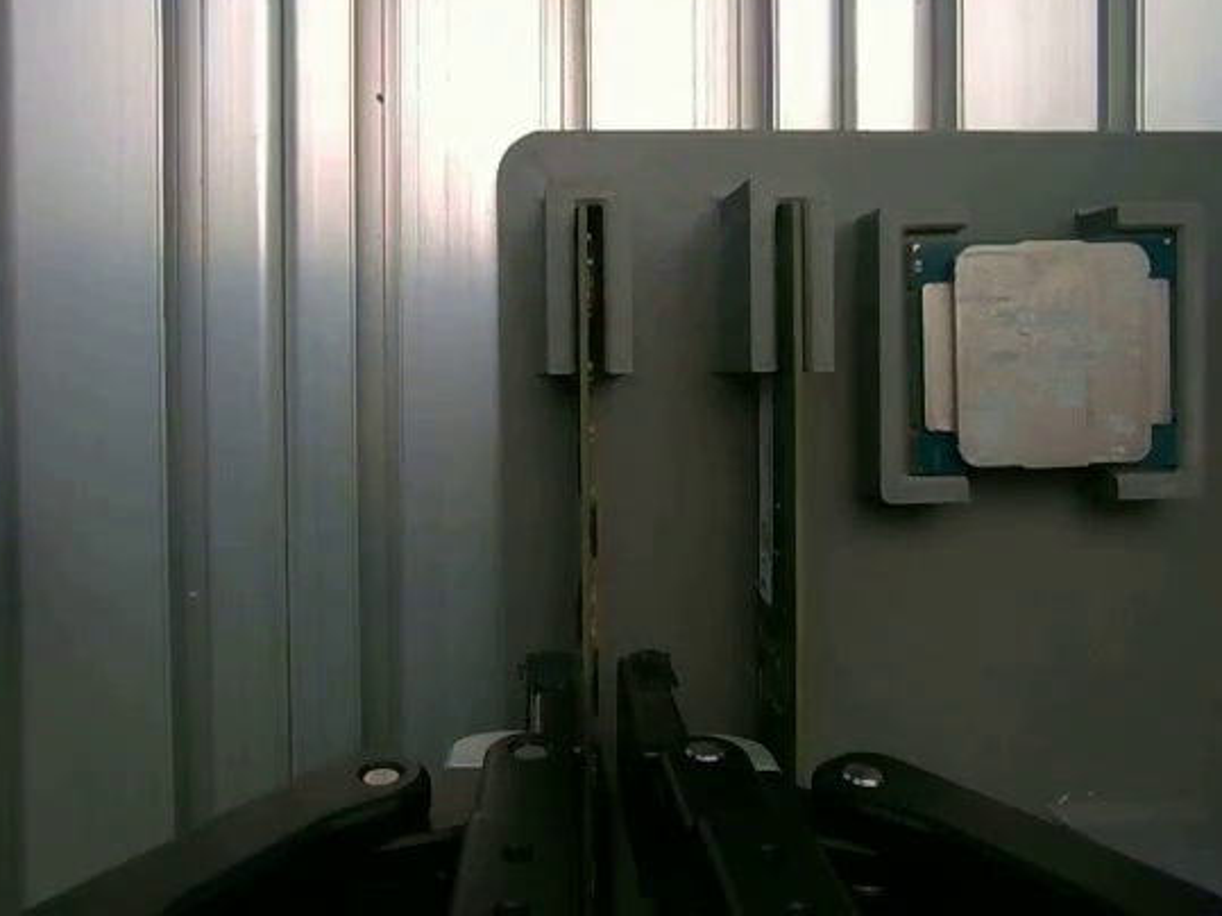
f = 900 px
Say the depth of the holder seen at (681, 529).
~18.2cm
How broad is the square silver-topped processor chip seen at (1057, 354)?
~4.9cm
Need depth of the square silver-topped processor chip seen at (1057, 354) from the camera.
~17.0cm
